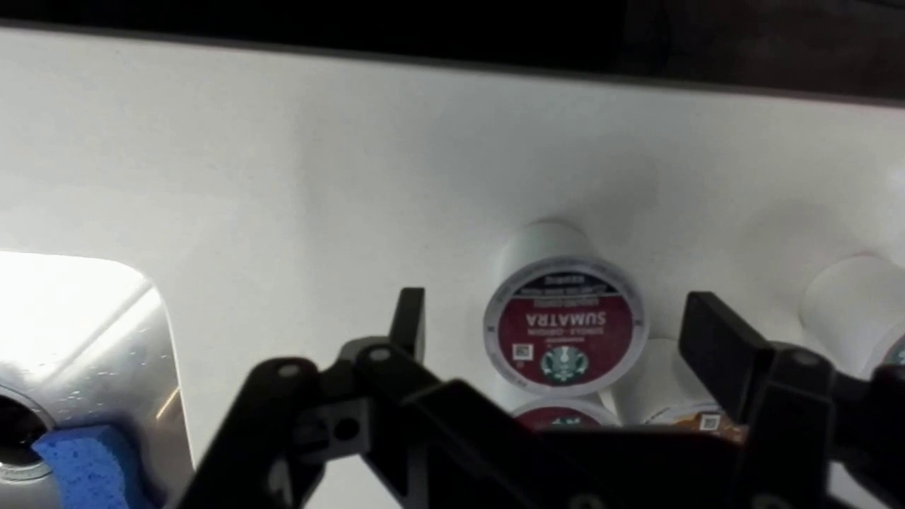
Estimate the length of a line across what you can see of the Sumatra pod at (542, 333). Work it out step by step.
True size ~ 4.9 cm
Endpoints: (503, 377), (608, 262)
Size in the image = sqrt((608 - 503)**2 + (377 - 262)**2) = 156 px
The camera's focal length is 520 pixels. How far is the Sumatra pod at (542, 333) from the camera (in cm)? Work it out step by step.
Distance = focal length * true size / size in the image = 520 * 4.9 / 156 = 16.3 cm
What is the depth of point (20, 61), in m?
0.17
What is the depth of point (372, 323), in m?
0.21
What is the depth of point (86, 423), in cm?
46.0
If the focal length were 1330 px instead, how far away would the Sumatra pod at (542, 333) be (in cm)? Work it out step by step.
Distance = focal length * true size / size in the image = 1330 * 4.9 / 156 = 41.8 cm
